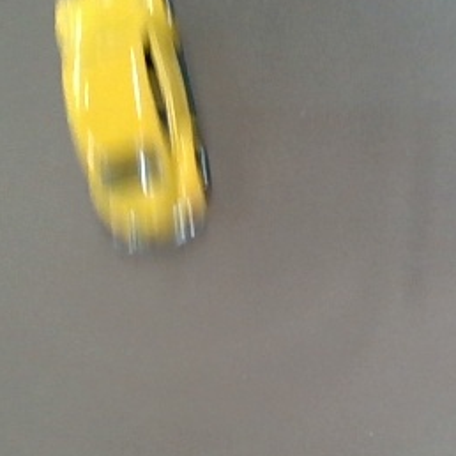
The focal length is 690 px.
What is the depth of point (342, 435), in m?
0.277
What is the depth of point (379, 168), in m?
0.277
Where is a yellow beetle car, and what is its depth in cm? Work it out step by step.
Location: (131, 115)
Edge pixels: (67, 119), (190, 91)
Size in the image = √((190 - 67)² + (119 - 91)²) = 126 px
Actual size ≈ 4.6 cm
Distance = focal length × actual size / size in the image = 690 × 4.6 / 126 = 25.2 cm
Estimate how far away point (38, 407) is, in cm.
29.8
